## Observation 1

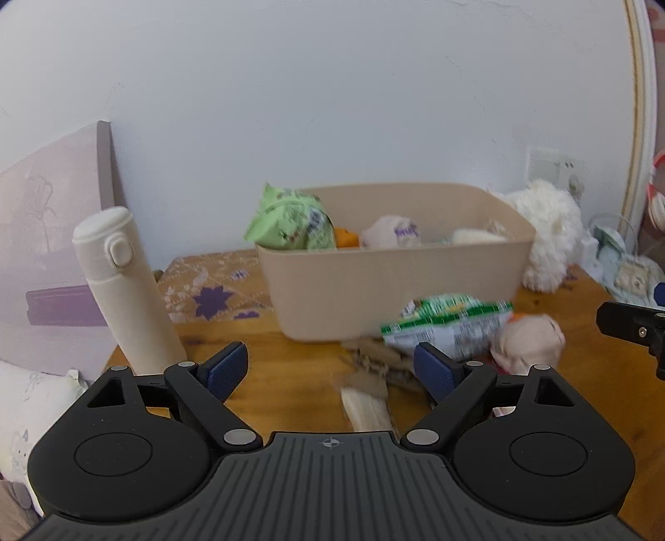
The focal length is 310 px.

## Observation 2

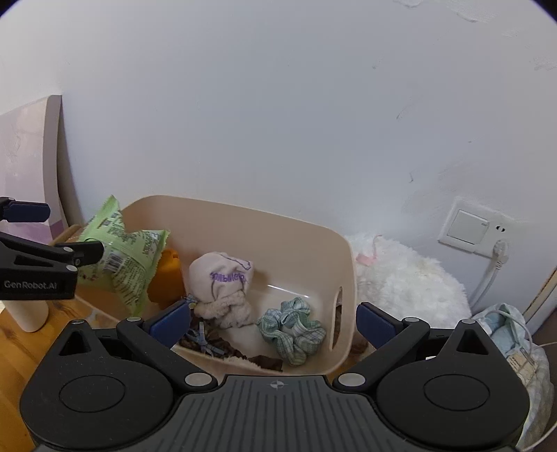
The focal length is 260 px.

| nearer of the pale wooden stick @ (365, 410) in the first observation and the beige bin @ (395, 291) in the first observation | the pale wooden stick |
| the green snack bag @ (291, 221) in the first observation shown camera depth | 11.1 inches |
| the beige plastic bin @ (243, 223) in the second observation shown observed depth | 13.1 inches |
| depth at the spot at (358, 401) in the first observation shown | 9.3 inches |
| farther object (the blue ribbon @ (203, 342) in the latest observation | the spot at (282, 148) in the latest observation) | the spot at (282, 148) in the latest observation |
